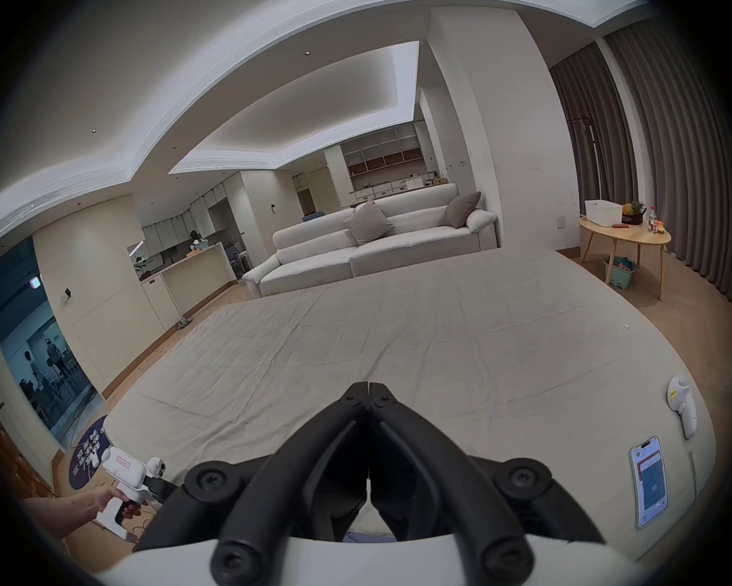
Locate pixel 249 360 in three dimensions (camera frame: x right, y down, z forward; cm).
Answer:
(-38.5, 22.6, 66.9)

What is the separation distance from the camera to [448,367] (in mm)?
438

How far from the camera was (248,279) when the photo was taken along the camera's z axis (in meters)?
2.37

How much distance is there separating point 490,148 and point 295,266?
7.207 feet

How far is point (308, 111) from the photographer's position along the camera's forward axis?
3.08m

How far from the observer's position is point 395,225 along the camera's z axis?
2.30m

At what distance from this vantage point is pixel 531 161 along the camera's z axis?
4.034 ft

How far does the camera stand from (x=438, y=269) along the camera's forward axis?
0.92 meters

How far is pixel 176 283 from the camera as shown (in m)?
3.05

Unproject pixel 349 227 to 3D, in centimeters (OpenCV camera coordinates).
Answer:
(-17.8, -71.6, 239.7)

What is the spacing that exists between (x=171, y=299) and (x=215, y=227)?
3048 millimetres

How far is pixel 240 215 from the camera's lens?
4700 millimetres

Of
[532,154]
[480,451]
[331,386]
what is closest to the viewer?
[480,451]

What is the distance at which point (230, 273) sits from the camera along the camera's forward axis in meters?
4.32

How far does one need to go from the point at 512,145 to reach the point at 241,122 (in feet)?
12.04

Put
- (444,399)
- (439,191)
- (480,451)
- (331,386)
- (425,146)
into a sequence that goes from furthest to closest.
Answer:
1. (425,146)
2. (439,191)
3. (331,386)
4. (444,399)
5. (480,451)

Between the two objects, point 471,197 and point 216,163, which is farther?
point 216,163

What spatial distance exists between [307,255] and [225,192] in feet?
12.49

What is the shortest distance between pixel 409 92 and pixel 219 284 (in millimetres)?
5256

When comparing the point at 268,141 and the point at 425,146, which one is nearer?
the point at 268,141

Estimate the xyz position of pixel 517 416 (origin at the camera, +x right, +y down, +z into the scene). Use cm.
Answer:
(25.0, 20.5, 28.6)

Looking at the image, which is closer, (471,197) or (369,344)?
(369,344)

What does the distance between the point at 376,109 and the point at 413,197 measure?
337.4 cm
